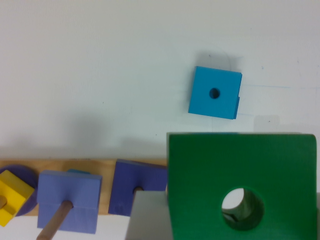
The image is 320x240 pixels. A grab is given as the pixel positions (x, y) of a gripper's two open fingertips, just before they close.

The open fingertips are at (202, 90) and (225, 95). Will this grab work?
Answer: No

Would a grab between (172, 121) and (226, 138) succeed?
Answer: No

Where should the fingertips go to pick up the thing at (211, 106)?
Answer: [[185, 88], [242, 97]]

